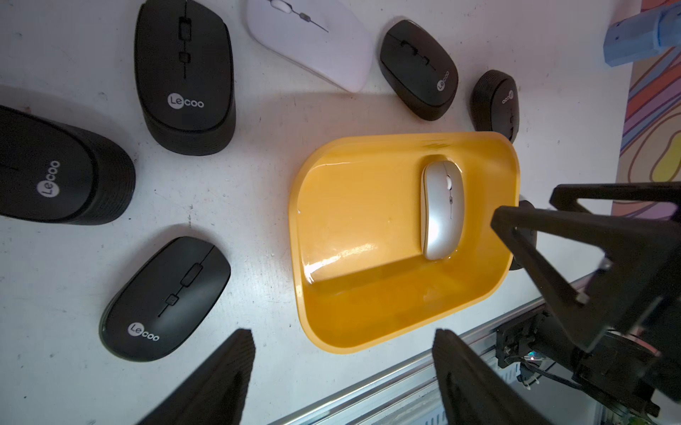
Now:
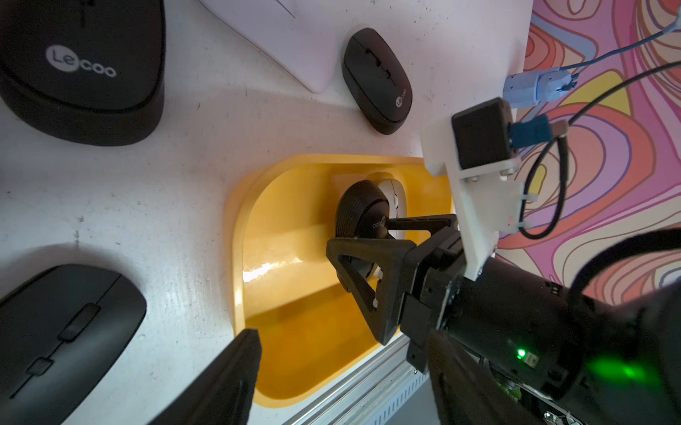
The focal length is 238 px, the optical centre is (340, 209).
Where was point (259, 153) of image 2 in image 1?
[307, 151]
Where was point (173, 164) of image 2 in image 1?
[244, 165]
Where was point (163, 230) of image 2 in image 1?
[240, 215]
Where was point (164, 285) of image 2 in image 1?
[243, 257]
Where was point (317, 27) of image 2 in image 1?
[353, 32]
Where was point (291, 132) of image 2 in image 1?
[334, 131]
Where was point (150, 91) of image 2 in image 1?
[225, 113]
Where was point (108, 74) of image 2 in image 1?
[199, 106]
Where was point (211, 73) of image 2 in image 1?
[267, 92]
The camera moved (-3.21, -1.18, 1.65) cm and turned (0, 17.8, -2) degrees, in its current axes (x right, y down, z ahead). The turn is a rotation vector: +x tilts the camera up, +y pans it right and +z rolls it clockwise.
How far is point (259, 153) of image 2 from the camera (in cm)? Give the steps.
In image 1: (307, 151)
Lens distortion: small
With the camera's turn undone = (307, 151) rotated by (0, -17.8, 2) degrees = (228, 143)
Shift in x = 228 - 259 = -31 px
Pixels from centre = 228 - 340 = -112 px
Depth = (focal length * move right - pixels from centre * move ahead) / shift = (238 * (-3.21) - (-112) * 1.65) / (-31) = (-763.98 - (-184.8)) / (-31) = -579.18 / (-31) = 18.7 cm
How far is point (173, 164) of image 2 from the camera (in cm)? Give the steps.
In image 1: (244, 165)
Lens distortion: small
With the camera's turn undone = (244, 165) rotated by (0, -17.8, 2) degrees = (144, 150)
Shift in x = 144 - 173 = -29 px
Pixels from centre = 144 - 340 = -196 px
Depth = (focal length * move right - pixels from centre * move ahead) / shift = (238 * (-3.21) - (-196) * 1.65) / (-29) = (-763.98 - (-323.4)) / (-29) = -440.58 / (-29) = 15.2 cm
